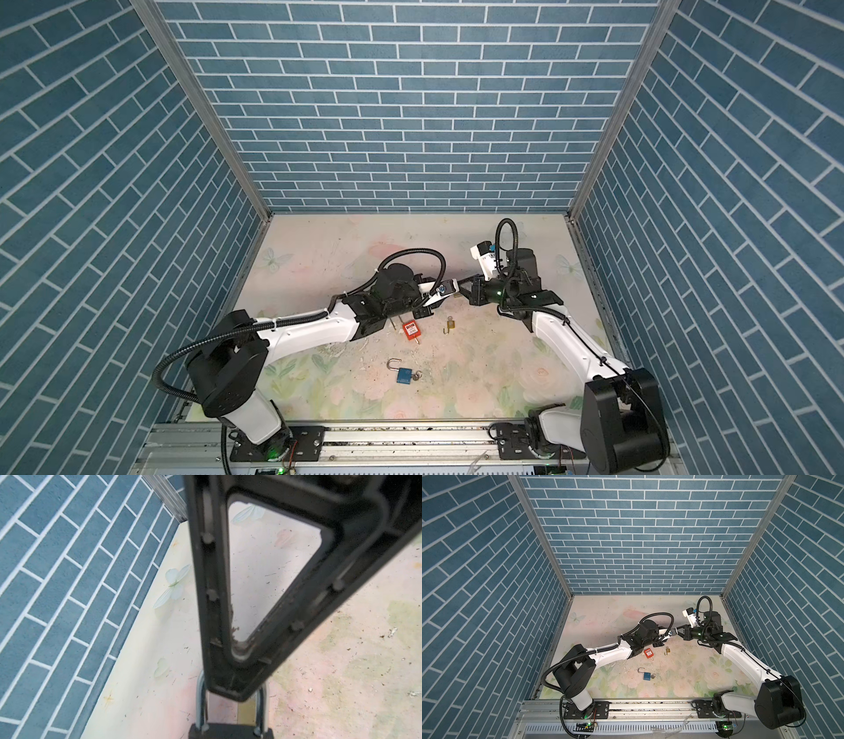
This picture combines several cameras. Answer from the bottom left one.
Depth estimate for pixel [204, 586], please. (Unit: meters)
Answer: It's roughly 0.067 meters from the lens.
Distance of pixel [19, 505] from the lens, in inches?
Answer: 17.5 inches, roughly.
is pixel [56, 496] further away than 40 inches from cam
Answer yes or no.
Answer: no
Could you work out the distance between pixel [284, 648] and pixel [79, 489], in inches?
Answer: Best guess: 23.0 inches.
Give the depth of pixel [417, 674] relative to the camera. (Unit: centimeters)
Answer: Maybe 19.4 centimeters.
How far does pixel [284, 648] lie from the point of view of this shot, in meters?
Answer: 0.070 meters from the camera.
